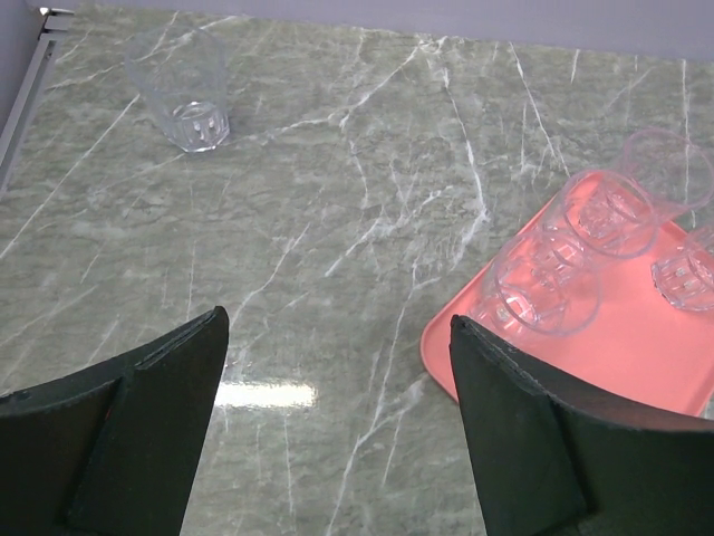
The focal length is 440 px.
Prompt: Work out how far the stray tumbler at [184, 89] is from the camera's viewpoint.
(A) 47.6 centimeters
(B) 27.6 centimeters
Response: A

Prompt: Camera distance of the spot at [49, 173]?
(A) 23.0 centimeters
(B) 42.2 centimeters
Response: B

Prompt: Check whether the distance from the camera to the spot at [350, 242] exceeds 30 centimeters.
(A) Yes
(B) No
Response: A

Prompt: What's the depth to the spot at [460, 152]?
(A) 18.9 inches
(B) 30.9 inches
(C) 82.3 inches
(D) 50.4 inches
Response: A

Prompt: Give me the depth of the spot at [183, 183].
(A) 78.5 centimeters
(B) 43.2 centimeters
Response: B

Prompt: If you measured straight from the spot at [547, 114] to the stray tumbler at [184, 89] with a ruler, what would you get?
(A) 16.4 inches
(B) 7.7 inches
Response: A

